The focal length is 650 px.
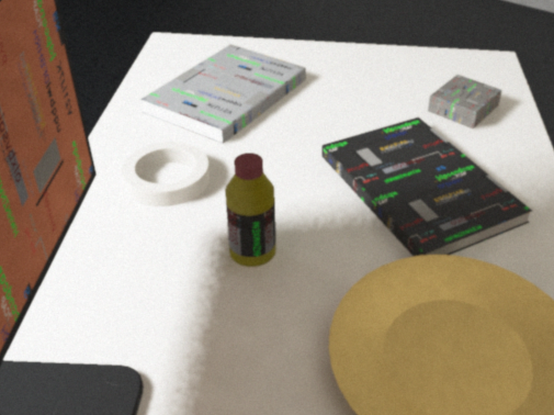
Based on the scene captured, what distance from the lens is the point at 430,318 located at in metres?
0.66

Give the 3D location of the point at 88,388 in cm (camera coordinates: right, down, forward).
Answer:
(-16.6, 15.9, 60.4)

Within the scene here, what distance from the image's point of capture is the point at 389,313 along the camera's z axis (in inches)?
26.15

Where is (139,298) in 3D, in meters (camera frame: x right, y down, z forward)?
(-0.141, 0.093, 0.697)

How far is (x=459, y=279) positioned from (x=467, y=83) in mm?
404

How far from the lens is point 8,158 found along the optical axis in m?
0.50

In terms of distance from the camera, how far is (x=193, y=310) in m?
0.68

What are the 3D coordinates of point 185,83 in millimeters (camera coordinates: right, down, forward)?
(-138, -188, 994)

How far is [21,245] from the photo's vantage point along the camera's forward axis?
0.53 meters

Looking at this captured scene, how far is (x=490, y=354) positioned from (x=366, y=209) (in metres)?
0.24

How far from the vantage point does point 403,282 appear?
0.69 metres

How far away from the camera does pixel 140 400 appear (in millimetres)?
602

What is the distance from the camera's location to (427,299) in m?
0.68

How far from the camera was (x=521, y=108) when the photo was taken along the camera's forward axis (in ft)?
3.21
